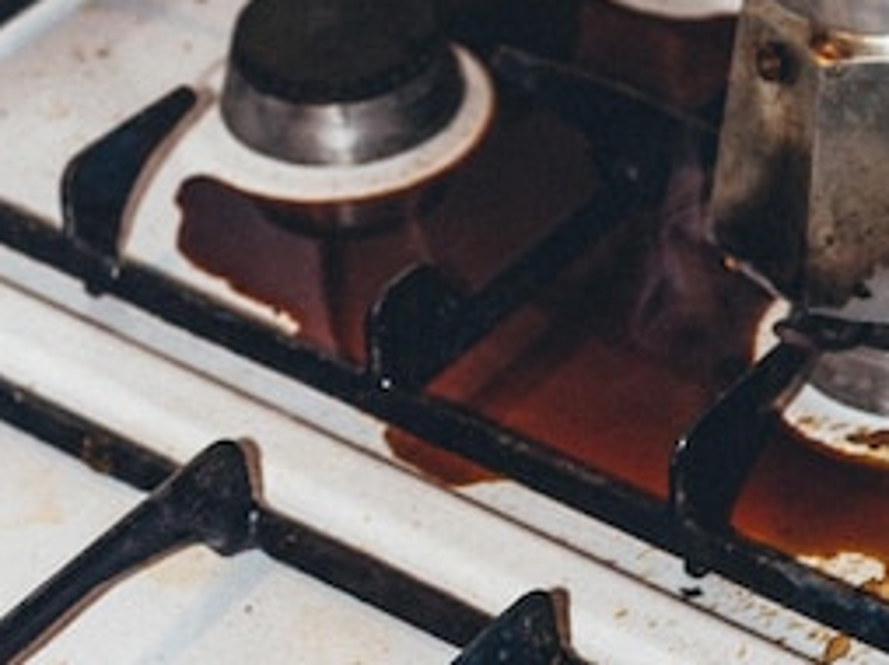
| the burner cap at 337,71 camera range | 105 cm |
